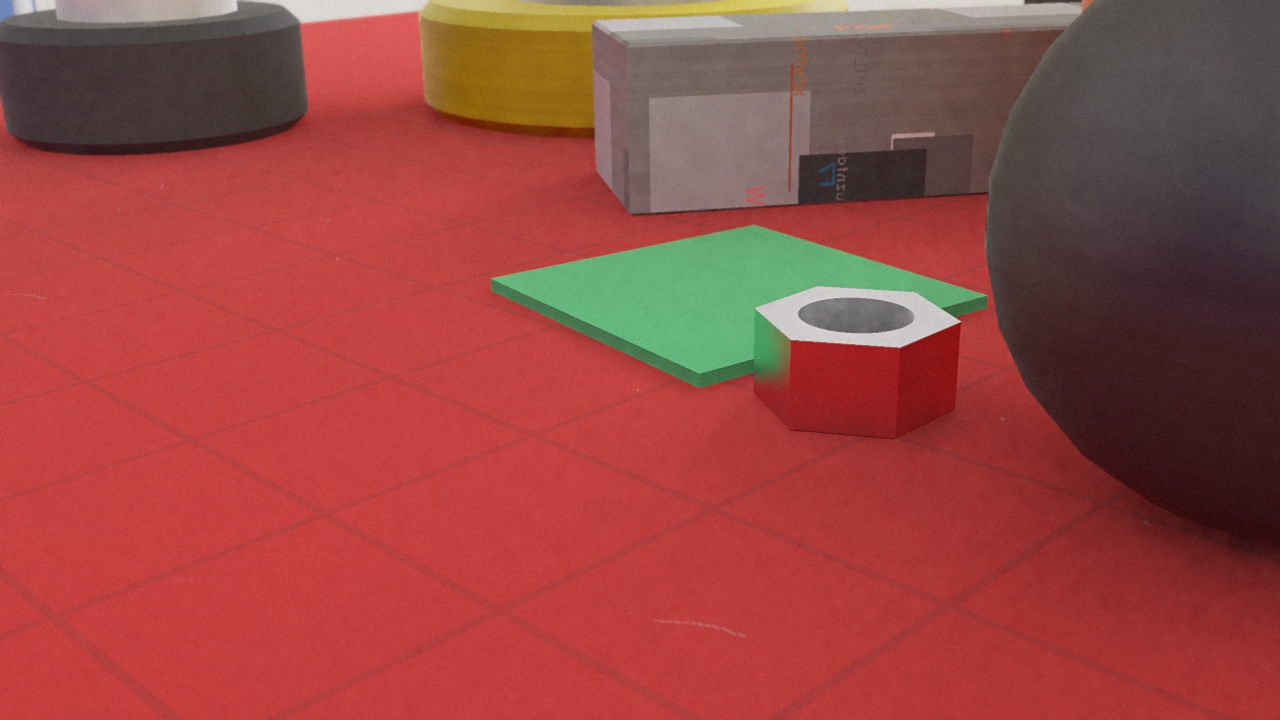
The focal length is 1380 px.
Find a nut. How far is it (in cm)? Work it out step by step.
Location: (855, 366)
Opposite edges: (754, 356), (957, 368)
Size in the image = sqrt((957 - 754)**2 + (368 - 356)**2) = 203 px
Real size ~ 2.9 cm
Depth = focal length * real size / size in the image = 1380 * 2.9 / 203 = 19.7 cm
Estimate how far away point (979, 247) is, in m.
0.282
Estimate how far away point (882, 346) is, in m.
0.186
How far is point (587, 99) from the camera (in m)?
0.392
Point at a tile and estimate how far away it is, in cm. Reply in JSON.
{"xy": [705, 295], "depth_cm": 24.6}
